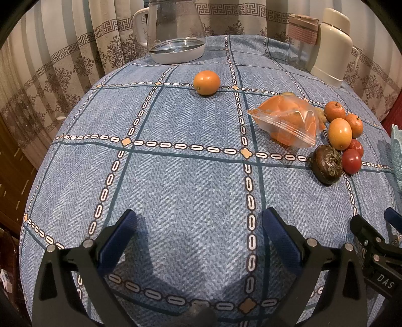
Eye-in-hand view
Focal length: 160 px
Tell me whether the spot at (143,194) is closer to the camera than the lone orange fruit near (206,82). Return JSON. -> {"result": true}
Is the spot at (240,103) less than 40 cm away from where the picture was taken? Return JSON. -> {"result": true}
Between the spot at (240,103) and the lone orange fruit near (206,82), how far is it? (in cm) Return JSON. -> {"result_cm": 5.4}
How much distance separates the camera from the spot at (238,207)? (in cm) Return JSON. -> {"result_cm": 11.3}
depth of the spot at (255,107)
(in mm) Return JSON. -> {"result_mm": 186}
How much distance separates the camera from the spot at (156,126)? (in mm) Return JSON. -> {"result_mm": 166}
